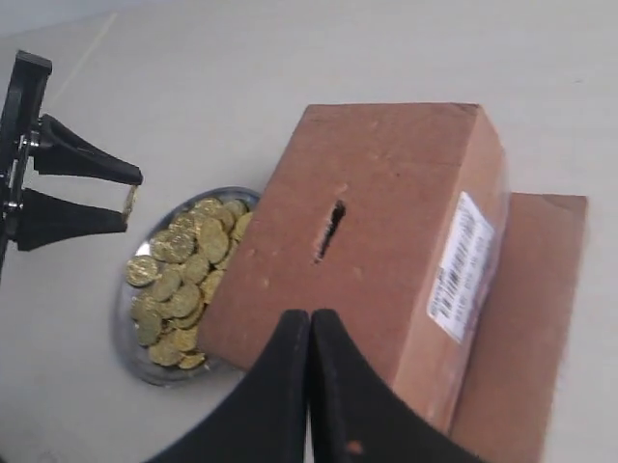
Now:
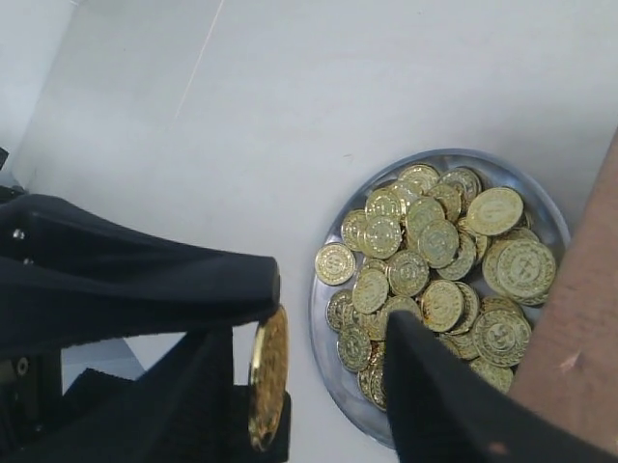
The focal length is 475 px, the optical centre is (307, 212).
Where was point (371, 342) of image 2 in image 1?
[162, 322]
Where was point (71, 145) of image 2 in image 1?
out of view
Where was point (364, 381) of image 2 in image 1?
[153, 350]
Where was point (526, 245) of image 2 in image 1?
hidden
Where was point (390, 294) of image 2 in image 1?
[181, 285]
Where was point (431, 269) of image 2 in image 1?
[210, 265]
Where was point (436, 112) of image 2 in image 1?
[227, 167]
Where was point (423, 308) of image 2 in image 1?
[202, 291]
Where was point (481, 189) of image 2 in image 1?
[246, 212]
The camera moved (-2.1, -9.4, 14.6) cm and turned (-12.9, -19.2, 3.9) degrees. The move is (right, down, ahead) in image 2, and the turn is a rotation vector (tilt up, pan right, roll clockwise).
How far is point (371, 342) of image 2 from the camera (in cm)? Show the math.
Match in image 1: (162, 322)
Lens distortion: small
Corrected for the turn = (162, 322) rotated by (12.9, 19.2, -3.9) degrees = (331, 214)
Disparity in y = 214 − 342 = -128 px
Pixels from centre = 214 − 212 = 2 px
Depth = (focal length × move down − pixels from centre × move ahead) ÷ disparity = (475 × (-9.4) − 2 × 14.6) ÷ (-128) = (-4465 − 29.2) ÷ (-128) = -4494.2 ÷ (-128) = 35.1 cm
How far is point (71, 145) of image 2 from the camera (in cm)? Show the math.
Match in image 1: out of view, so can't triangulate
Depth ≈ 119.7 cm
